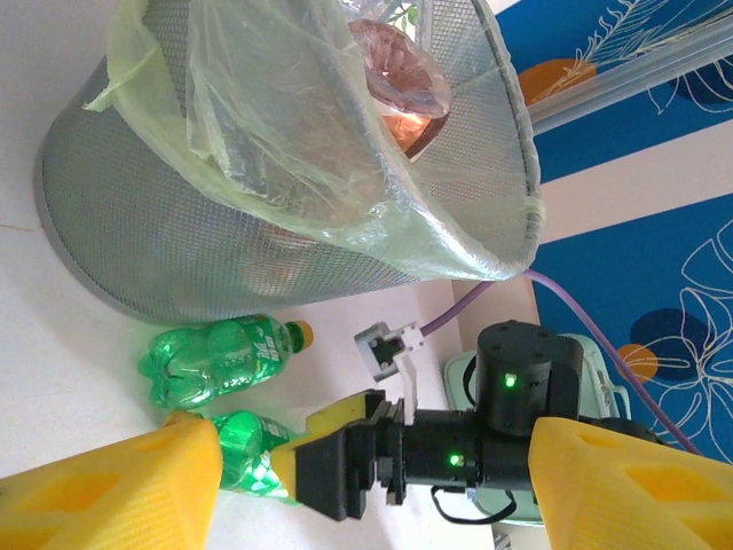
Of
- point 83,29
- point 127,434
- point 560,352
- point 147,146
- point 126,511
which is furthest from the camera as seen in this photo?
point 83,29

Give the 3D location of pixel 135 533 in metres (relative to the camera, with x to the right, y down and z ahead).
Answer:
(-0.033, 0.037, 0.064)

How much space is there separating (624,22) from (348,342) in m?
0.606

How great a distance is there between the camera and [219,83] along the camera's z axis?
156 millimetres

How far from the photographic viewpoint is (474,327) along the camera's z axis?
2.810ft

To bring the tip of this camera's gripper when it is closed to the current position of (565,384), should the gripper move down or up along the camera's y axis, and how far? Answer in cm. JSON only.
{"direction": "down", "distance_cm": 3.6}

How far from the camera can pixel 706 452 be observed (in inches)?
25.33

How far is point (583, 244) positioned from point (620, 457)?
30.92 inches

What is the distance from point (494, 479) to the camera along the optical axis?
0.322 meters

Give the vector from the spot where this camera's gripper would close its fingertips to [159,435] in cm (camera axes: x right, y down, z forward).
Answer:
(-4.1, -0.5, -1.0)

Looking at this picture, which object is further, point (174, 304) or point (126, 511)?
point (174, 304)

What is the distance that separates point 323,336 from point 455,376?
281 mm

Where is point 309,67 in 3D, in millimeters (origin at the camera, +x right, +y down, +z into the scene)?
(-18, -64, 138)

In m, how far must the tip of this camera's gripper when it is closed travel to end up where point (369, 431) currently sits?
0.224

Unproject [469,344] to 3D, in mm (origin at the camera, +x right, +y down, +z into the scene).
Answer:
(188, 129, 834)

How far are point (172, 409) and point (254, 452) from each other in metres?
0.070

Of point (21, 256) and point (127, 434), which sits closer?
point (21, 256)

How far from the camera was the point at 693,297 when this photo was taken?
67.5 centimetres

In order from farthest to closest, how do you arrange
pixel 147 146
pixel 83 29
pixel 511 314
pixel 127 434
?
pixel 511 314
pixel 83 29
pixel 127 434
pixel 147 146

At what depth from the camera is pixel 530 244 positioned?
27.8 cm

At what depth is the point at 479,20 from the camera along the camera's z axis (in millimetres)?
342

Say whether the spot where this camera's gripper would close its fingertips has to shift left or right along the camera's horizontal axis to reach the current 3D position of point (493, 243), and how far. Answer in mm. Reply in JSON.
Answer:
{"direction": "right", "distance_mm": 81}

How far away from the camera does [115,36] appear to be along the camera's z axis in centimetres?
20.6

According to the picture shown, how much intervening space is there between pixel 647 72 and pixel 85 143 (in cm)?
81.7

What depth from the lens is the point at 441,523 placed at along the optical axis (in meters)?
0.626

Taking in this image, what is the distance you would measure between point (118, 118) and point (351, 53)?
160 mm

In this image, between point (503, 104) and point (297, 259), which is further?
point (503, 104)
